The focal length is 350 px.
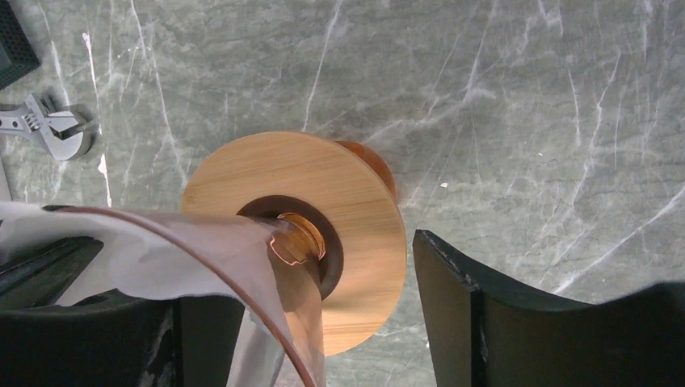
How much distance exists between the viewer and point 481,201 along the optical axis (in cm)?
28.8

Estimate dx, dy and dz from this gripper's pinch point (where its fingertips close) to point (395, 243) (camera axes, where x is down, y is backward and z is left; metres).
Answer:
(0.005, -0.012, -0.027)

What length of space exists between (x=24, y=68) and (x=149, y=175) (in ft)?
0.502

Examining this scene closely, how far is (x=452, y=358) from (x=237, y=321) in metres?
0.073

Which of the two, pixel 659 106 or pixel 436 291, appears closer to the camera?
pixel 436 291

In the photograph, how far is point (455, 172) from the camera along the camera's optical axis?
0.286 meters

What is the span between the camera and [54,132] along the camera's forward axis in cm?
33.8

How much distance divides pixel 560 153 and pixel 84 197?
456 millimetres

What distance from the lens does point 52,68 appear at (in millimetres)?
338

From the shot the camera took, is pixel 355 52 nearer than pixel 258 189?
No

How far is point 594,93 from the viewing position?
0.253 meters

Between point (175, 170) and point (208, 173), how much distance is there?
0.194m

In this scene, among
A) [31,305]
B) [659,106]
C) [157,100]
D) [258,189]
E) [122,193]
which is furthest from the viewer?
[122,193]

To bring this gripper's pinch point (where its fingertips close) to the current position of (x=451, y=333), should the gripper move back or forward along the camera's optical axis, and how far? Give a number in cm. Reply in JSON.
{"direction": "back", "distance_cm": 5.3}

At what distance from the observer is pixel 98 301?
0.073 m

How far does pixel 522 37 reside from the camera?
9.97 inches

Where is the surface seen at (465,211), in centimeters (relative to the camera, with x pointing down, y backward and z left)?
(1.7, -29.2, -9.7)

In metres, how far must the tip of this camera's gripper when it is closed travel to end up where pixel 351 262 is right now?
0.025

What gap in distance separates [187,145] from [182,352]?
28.2 cm

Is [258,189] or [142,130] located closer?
[258,189]

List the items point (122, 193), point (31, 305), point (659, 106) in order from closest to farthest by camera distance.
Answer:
point (31, 305) → point (659, 106) → point (122, 193)

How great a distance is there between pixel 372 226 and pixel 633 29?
23.8 centimetres

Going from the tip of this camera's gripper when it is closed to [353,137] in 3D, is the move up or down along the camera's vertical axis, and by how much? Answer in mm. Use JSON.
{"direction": "up", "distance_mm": 65}

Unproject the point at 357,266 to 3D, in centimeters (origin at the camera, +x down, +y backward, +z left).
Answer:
(3.6, -16.7, -0.4)

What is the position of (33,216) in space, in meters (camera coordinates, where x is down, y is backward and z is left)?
(0.006, -0.084, 0.077)

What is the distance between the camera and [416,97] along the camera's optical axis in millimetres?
278

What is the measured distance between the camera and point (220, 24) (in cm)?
29.5
